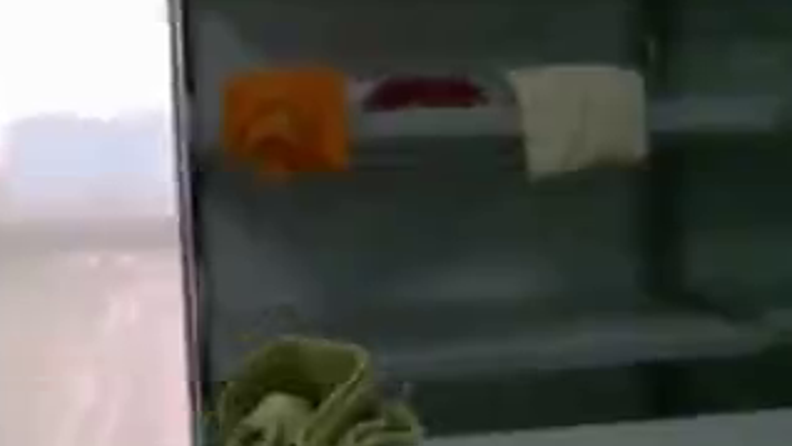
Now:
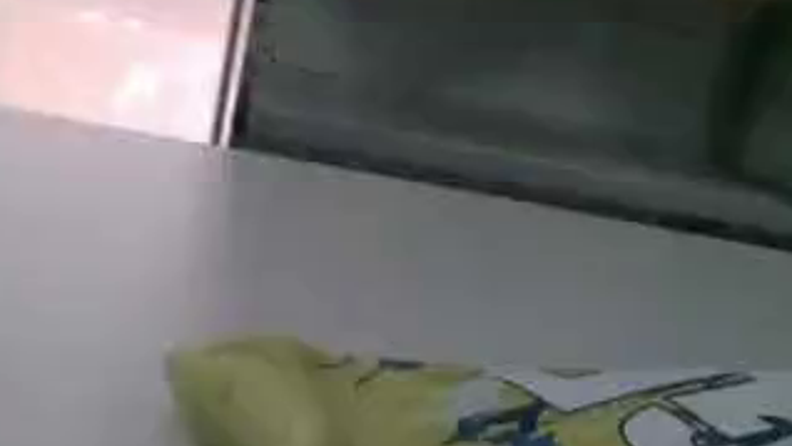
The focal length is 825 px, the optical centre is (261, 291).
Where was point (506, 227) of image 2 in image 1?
out of view
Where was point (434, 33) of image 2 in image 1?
[369, 248]
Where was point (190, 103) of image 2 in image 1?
[163, 360]
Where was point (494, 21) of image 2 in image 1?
[419, 223]
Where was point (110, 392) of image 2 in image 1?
out of view
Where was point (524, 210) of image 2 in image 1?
out of view
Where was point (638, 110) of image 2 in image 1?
[576, 266]
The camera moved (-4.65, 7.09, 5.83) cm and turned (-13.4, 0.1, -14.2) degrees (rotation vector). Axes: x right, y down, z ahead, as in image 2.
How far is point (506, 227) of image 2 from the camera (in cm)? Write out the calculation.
In image 1: out of view, so can't triangulate
Depth ≈ 57.6 cm
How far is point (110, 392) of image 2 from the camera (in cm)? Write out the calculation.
In image 1: out of view, so can't triangulate
Depth ≈ 27.5 cm
